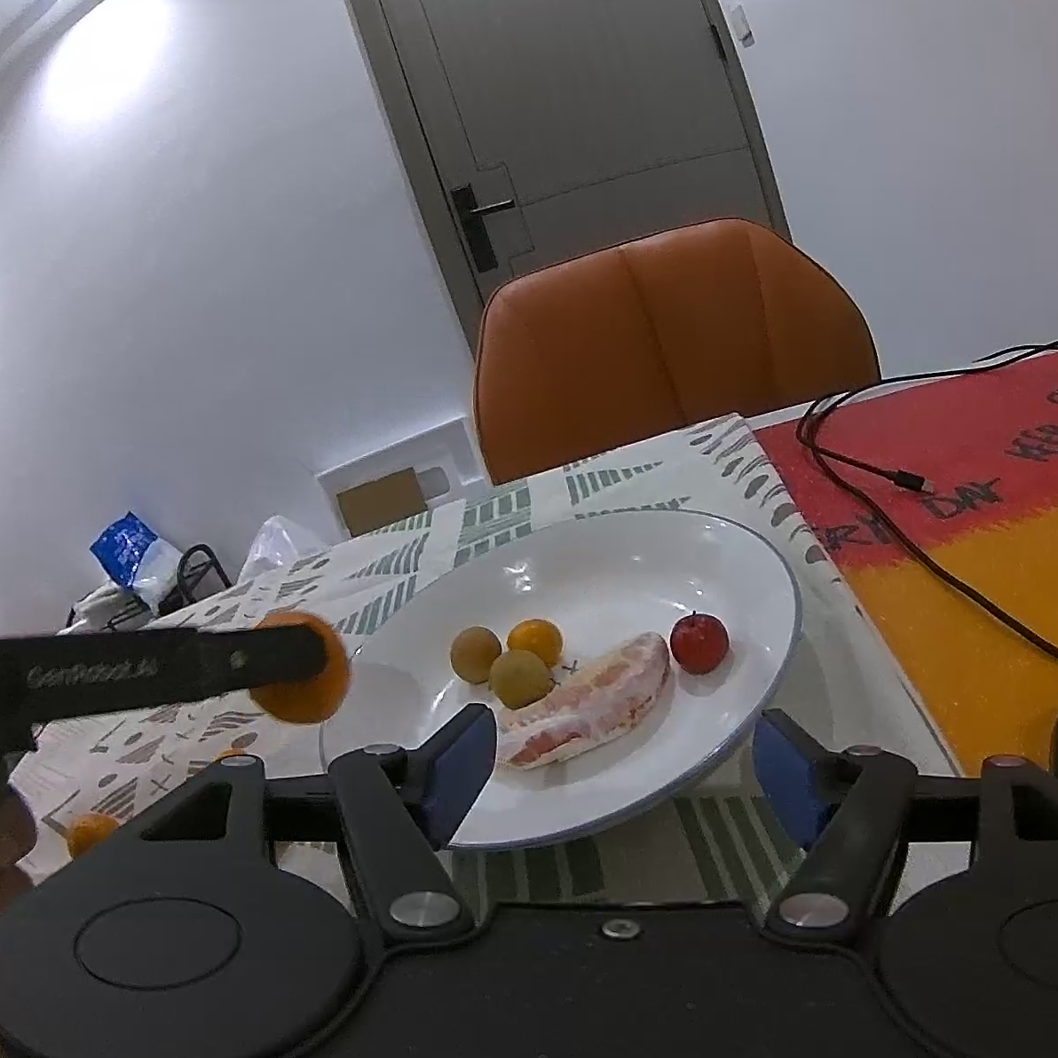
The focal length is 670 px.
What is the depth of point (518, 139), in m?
1.38
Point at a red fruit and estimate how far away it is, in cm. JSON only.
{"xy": [698, 637], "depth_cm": 25.7}
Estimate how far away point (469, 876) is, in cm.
21.5
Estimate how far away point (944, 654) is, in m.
0.24
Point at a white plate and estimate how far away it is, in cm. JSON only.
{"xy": [619, 577], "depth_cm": 32.6}
